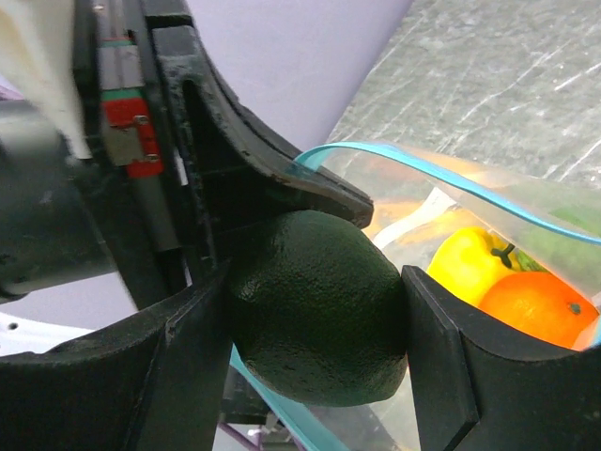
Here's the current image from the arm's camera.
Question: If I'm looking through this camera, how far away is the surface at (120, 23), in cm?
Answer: It's 10.3 cm away.

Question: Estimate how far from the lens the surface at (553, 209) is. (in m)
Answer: Around 0.319 m.

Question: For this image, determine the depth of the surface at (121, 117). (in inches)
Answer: It's 3.5 in away.

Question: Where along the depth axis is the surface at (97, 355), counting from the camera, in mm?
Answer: Maybe 68 mm.

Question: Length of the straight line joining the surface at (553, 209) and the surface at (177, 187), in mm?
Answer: They're about 321 mm apart.

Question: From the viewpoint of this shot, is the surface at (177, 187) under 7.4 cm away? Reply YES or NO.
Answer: NO.

